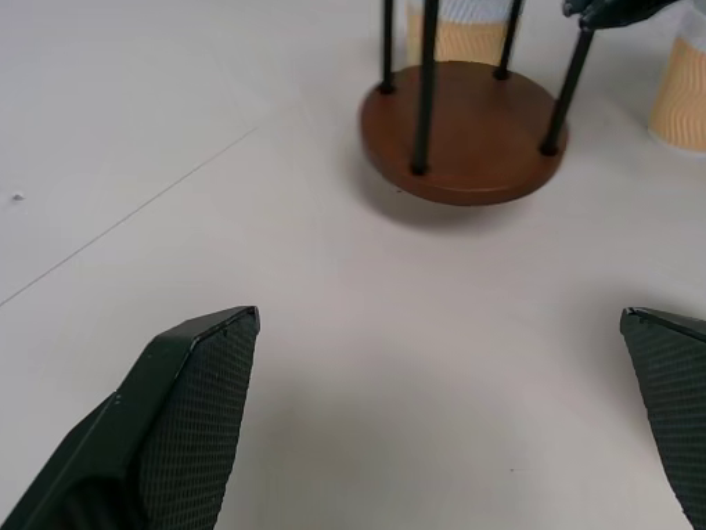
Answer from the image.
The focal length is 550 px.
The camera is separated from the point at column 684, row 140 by 33.6 cm.
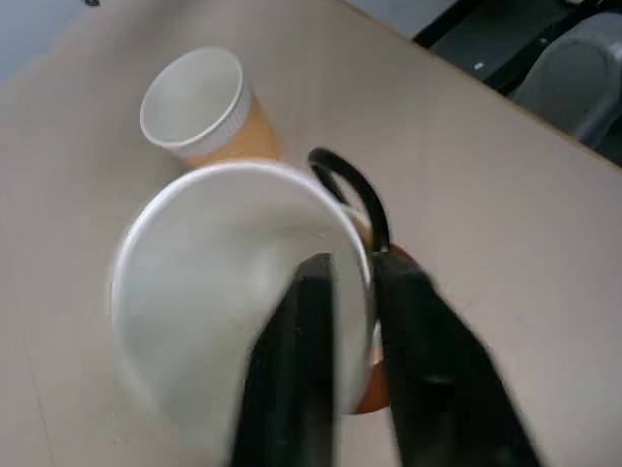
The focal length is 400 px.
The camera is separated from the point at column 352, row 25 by 33.2 cm.
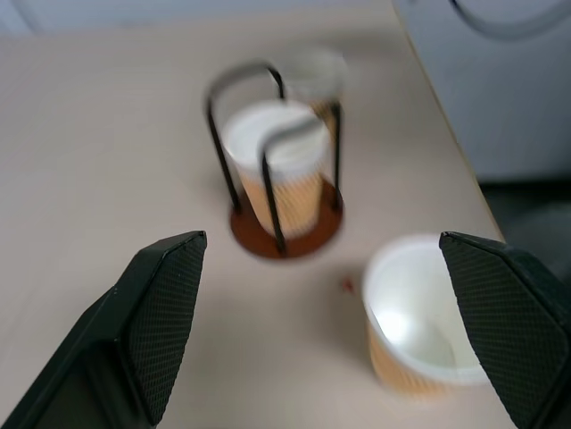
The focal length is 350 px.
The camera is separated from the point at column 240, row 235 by 31.3 cm.
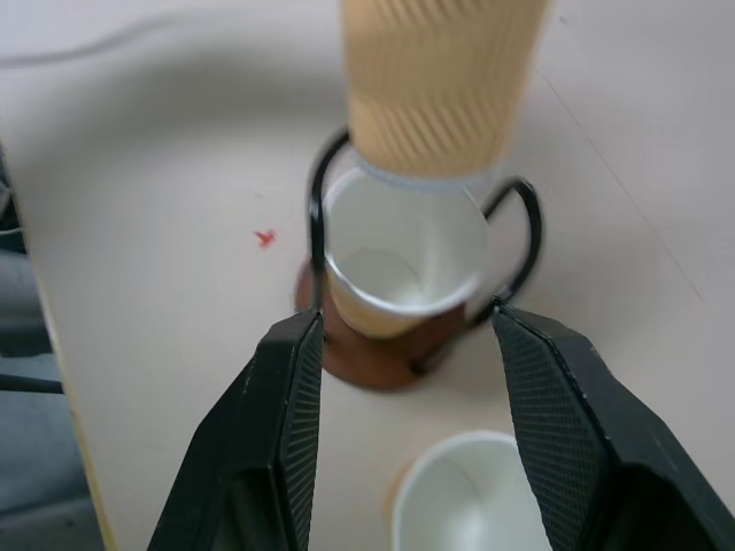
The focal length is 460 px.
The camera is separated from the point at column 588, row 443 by 6.2 cm.
